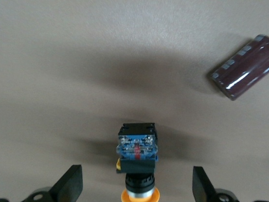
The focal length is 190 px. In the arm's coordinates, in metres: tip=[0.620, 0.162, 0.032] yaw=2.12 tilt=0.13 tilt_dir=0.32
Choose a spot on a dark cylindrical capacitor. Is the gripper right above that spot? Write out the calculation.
Dark cylindrical capacitor: at (247, 67)
Going straight down, the gripper lands at: (139, 165)
Error right in the picture ≈ 0.087 m
Error up in the picture ≈ 0.087 m
Picture right, in the arm's axes = (cos(yaw), sin(yaw)) = (cos(2.12), sin(2.12)) = (-0.522, 0.853)
Picture up, in the arm's axes = (-sin(yaw), cos(yaw)) = (-0.853, -0.522)
Move = error right × picture right + error up × picture up = 0.087 × (-0.522, 0.853) + 0.087 × (-0.853, -0.522) = (-0.120, 0.029) m
Goal = tip + move = (0.620, 0.162) + (-0.120, 0.029) = (0.500, 0.191) m
Length of the move = √((-0.120)² + 0.029²) = 0.123 m
Lined up (within 0.02 m)? 0.123 ≥ 0.02, so no
